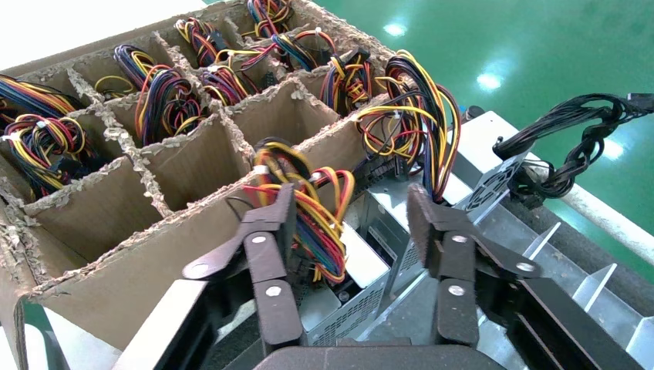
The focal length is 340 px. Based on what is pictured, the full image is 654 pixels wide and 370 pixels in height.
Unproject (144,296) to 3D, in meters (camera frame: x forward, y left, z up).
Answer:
(0.269, 0.149, -0.087)

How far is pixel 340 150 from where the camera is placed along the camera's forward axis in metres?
0.338

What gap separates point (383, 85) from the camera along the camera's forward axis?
35.8 centimetres

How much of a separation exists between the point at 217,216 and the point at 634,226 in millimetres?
468

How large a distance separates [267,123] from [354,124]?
10.9cm

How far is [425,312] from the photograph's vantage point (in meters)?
0.406

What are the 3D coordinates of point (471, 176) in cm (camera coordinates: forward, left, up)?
(34.1, -14.5, 1.3)

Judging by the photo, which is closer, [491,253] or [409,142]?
[491,253]

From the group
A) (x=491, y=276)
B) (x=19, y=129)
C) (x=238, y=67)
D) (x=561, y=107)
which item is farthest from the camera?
(x=238, y=67)

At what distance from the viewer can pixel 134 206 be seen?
0.331 m

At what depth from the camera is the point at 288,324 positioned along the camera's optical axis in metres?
0.081

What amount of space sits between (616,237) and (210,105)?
1.626 ft

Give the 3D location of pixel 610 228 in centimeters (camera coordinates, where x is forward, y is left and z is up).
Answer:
(40.4, -34.1, -4.8)

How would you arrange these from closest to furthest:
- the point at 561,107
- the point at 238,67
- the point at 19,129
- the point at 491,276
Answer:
the point at 491,276, the point at 19,129, the point at 561,107, the point at 238,67

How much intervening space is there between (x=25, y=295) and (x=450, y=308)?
265 millimetres

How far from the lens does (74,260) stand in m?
0.301

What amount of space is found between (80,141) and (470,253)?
366 millimetres

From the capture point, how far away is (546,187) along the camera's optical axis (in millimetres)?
416

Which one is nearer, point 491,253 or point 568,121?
point 491,253

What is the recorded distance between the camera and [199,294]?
9.2 centimetres

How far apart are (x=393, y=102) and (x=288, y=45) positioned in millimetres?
156

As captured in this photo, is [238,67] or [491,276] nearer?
[491,276]

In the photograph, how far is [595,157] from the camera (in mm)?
397
